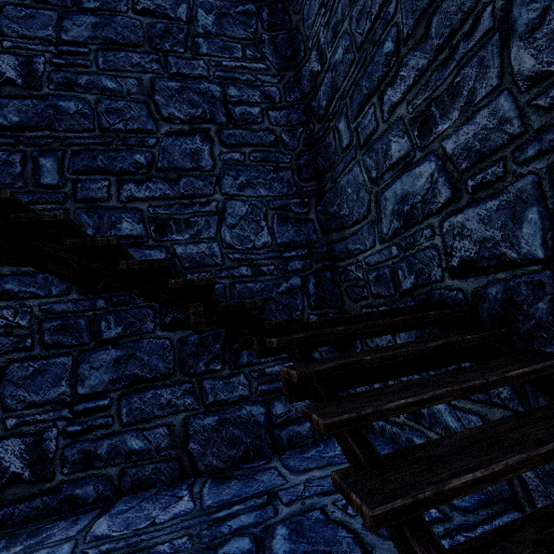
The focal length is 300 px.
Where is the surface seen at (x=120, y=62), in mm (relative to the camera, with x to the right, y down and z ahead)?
(-2396, -3317, 4671)

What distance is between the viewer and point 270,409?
4176 millimetres

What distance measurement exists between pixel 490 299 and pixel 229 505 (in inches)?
123

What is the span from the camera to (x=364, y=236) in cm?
398

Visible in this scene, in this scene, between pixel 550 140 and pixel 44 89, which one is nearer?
pixel 550 140

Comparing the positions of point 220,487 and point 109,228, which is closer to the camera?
point 220,487

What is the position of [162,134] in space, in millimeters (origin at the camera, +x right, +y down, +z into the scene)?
(-1730, -2172, 4600)

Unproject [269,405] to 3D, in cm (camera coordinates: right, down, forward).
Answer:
(-10, 179, 419)

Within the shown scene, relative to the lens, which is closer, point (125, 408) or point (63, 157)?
point (125, 408)

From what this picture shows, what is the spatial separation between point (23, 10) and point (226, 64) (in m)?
2.93

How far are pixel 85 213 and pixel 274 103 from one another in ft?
11.5

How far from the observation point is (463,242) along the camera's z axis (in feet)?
8.21

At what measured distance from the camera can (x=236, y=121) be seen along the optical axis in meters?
4.93

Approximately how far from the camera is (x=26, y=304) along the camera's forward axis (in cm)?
377

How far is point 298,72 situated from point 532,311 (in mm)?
5205

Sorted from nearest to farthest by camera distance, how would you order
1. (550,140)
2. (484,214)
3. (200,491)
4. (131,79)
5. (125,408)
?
1. (550,140)
2. (484,214)
3. (200,491)
4. (125,408)
5. (131,79)

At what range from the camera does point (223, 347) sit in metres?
4.20

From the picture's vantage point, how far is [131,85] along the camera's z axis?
464 centimetres

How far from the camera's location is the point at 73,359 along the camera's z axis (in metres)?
3.77

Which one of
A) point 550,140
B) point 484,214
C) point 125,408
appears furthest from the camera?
point 125,408

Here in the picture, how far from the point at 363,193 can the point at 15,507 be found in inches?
215

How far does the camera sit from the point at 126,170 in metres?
4.37

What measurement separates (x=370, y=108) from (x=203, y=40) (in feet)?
11.3
